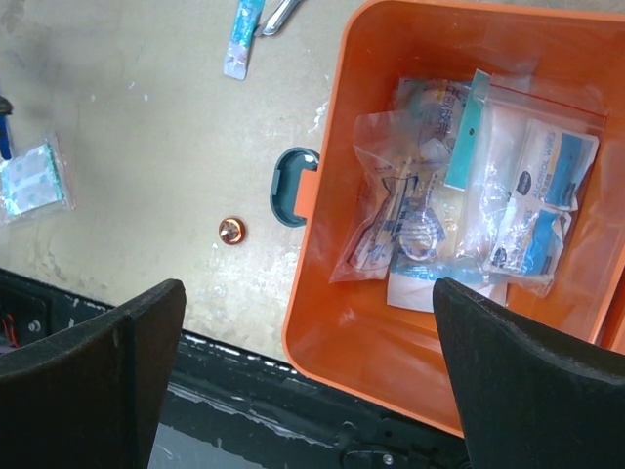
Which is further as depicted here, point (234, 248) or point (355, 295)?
point (234, 248)

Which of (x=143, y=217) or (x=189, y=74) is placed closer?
(x=189, y=74)

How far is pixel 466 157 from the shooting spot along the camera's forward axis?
0.287 metres

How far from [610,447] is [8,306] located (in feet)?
2.095

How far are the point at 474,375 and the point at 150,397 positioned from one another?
0.089 m

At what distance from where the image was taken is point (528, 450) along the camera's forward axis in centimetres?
8.4

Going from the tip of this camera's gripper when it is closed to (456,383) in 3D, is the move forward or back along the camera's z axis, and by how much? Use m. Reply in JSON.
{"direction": "back", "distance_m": 0.024}

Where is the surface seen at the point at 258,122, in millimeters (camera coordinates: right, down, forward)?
(-49, -101, 384)

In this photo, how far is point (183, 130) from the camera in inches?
16.33

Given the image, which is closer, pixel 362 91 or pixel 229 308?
pixel 362 91

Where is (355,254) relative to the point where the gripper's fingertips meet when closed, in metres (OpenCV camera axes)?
(0.033, -0.003, 0.159)

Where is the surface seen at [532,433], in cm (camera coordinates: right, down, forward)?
(4.4, 3.9, 8.3)

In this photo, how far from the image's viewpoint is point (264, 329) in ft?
1.345

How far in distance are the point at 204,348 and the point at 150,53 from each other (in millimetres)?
300

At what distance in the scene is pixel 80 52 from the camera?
44.9 centimetres

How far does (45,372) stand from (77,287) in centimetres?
48.6

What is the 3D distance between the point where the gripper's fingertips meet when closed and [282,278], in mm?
249

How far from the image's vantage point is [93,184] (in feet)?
1.529

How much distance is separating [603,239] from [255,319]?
11.53 inches

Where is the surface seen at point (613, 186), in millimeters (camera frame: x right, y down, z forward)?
(171, -27, 239)

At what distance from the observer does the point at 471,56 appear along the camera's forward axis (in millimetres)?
272

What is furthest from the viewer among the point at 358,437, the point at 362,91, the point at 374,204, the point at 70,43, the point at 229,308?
the point at 70,43

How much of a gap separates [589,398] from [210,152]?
384 millimetres

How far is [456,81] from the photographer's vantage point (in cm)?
30.6

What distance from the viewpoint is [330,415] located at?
1.284 feet

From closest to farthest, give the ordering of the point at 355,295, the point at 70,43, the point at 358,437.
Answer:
the point at 355,295 < the point at 358,437 < the point at 70,43

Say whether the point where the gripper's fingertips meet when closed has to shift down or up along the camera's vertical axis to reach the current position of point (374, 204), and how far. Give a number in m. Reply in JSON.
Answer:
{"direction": "up", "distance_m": 0.039}
